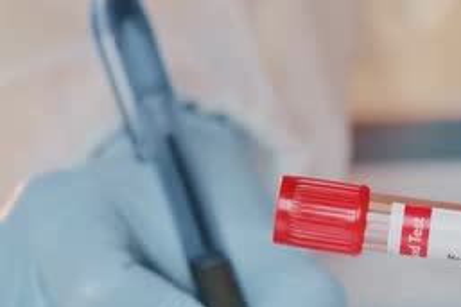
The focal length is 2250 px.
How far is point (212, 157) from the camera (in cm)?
54.6
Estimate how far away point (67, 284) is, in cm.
49.0
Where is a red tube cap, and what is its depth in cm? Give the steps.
Position in the image: (321, 214)
Edges: (277, 209), (366, 221)
Apparent span = √((366 - 277)² + (221 - 209)²) = 90 px
Real span ≈ 1.7 cm
Depth = focal length × real span / apparent span = 2250 × 1.7 / 90 = 42.5 cm
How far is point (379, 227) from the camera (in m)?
0.433
